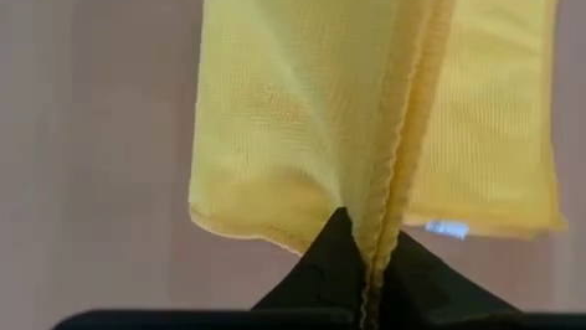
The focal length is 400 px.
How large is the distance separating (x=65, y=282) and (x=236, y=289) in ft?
0.24

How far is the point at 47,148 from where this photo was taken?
182 millimetres

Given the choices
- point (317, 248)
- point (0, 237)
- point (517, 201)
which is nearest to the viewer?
point (317, 248)

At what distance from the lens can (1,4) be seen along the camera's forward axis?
18.6 centimetres

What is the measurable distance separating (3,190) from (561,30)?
0.961ft

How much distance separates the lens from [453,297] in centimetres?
6.3

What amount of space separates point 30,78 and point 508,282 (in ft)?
0.82

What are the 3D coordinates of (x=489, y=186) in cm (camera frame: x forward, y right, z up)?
(19.6, 9.8, -1.1)

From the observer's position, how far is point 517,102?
0.672 feet

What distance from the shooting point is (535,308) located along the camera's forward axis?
202 millimetres

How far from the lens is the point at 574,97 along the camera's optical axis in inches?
8.51

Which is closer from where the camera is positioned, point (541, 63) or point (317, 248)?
point (317, 248)

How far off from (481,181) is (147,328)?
19.2 centimetres

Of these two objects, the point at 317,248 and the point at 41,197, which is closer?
the point at 317,248

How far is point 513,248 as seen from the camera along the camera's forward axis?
0.668 ft

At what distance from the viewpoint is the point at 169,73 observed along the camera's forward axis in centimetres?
19.2

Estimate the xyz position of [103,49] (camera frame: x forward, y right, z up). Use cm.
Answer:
(18.9, -8.7, 5.4)

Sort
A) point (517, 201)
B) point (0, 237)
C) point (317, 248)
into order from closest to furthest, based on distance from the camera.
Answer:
point (317, 248) < point (0, 237) < point (517, 201)

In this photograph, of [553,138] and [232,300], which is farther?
[553,138]

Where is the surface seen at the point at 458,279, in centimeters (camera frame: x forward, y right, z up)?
(6.8, 2.9, -2.0)

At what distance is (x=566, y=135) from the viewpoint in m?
0.21

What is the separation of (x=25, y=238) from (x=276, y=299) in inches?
6.35

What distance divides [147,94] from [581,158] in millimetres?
229
